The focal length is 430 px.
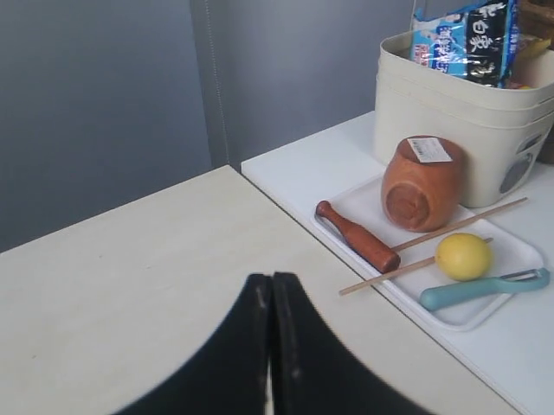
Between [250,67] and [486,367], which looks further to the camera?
[250,67]

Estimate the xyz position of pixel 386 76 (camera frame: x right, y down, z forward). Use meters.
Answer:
(0.166, -0.170, 0.643)

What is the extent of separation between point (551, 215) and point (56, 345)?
664mm

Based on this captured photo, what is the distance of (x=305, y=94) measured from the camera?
1202 mm

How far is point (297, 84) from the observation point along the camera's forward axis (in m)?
1.165

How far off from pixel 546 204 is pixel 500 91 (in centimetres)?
22.4

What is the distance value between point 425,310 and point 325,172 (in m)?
0.302

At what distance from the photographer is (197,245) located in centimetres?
60.8

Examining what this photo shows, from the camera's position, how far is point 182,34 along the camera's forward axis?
3.006ft

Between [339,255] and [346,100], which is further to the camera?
[346,100]

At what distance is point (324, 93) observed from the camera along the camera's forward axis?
1.242 m

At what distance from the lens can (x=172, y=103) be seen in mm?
975

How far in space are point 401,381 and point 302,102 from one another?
35.16 inches

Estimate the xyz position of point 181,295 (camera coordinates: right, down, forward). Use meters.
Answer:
(-0.118, 0.132, 0.536)

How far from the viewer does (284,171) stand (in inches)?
28.68

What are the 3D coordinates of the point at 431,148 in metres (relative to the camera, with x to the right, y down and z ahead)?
(0.206, -0.055, 0.568)

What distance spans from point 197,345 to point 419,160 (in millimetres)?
348

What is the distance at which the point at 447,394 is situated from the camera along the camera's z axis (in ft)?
1.383

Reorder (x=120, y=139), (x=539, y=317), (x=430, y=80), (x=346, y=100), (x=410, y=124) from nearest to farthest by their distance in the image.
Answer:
(x=539, y=317) < (x=430, y=80) < (x=410, y=124) < (x=120, y=139) < (x=346, y=100)

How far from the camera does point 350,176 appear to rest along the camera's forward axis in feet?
2.327

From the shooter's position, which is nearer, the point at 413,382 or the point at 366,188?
the point at 413,382

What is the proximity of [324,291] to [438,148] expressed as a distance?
0.242 meters

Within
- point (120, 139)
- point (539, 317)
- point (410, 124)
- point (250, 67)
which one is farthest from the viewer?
point (250, 67)
